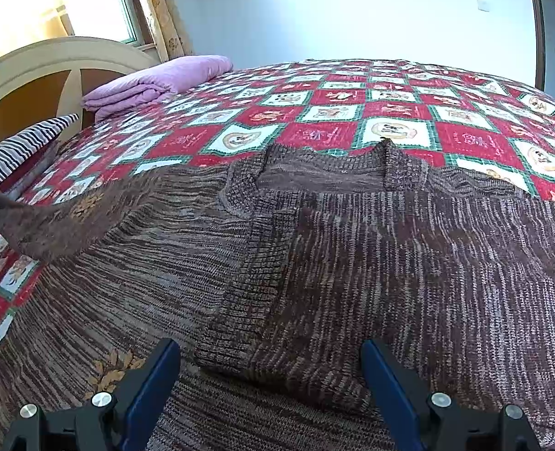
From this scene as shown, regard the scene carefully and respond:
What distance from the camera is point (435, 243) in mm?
133

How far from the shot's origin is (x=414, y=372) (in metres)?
0.076

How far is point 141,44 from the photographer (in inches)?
51.98

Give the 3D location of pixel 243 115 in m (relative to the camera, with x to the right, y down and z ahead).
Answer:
(-0.052, -0.177, 0.426)

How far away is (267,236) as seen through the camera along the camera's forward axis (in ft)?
0.565

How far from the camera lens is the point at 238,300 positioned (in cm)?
13.9

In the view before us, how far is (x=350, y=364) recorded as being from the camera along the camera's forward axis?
0.101m

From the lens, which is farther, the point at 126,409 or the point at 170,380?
the point at 170,380

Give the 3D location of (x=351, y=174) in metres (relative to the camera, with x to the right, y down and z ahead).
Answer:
(0.059, -0.042, 0.221)

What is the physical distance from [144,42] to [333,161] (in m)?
1.761

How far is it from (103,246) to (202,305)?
5.10 inches

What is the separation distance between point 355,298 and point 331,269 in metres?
0.023

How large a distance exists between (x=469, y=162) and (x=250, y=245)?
0.214m

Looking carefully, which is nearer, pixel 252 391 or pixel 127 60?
pixel 252 391

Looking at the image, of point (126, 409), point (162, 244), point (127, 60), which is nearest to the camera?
point (126, 409)

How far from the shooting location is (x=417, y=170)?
7.43 inches

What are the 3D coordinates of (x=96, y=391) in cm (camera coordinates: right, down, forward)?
(-9.6, 8.4, 10.7)

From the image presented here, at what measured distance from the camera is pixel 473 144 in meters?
0.238

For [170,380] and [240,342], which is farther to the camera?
[240,342]

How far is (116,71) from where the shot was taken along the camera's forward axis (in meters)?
1.114

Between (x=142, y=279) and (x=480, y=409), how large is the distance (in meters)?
0.196

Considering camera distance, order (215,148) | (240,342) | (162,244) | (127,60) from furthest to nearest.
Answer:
(127,60)
(215,148)
(162,244)
(240,342)

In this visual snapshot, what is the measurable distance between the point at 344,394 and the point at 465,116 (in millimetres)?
388
